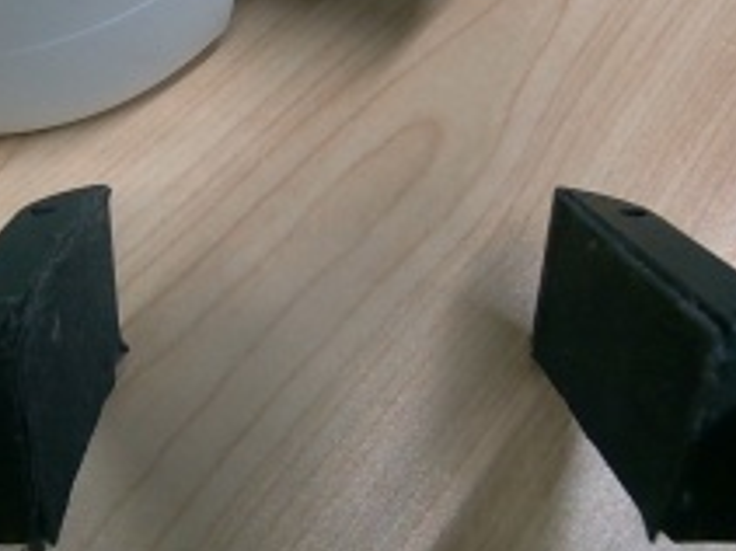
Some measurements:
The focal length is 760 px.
distance camera to pixel <78, 437> (cm):
8.0
depth to pixel <144, 5> (cm):
10.2
closest to lens, pixel <674, 47> or pixel <559, 402>:
pixel <559, 402>
depth reading for pixel <165, 319> (cm):
10.6
pixel <322, 29> distance to camera (cm):
13.2
sensor-to-pixel <169, 85> distance (cm):
12.3
